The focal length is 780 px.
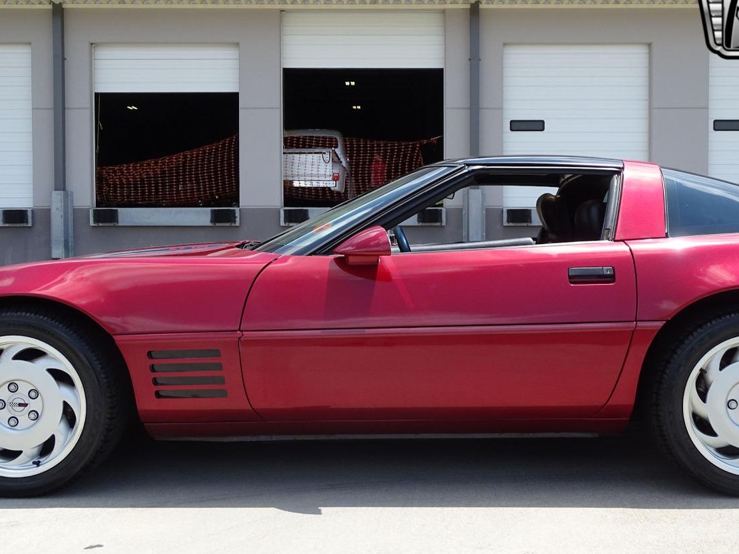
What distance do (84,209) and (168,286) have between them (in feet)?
25.4

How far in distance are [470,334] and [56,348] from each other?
62.6 inches

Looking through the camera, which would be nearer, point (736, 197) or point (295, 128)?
point (736, 197)

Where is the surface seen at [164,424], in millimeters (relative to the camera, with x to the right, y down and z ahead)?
(-803, 580, 3101)

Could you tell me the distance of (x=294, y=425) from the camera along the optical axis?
3.08 metres

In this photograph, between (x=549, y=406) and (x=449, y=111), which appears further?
(x=449, y=111)

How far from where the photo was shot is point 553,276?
3.00m

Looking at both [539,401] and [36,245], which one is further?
[36,245]

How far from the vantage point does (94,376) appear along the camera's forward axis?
303cm

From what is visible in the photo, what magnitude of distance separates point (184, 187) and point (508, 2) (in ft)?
15.8

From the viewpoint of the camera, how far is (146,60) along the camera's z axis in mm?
10323

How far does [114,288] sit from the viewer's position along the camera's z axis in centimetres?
305

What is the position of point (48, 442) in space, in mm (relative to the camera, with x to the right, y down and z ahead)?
(-1259, 651, 3116)

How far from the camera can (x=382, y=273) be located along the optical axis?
9.87 feet

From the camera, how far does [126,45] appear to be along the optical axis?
10.3 m

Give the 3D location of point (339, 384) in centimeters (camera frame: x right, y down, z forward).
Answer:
(-11, 41, 299)

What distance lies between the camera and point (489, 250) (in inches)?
121

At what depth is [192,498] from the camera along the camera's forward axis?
123 inches

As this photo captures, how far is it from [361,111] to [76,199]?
3.87 m

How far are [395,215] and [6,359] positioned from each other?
1.63 metres

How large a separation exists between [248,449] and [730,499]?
7.03ft
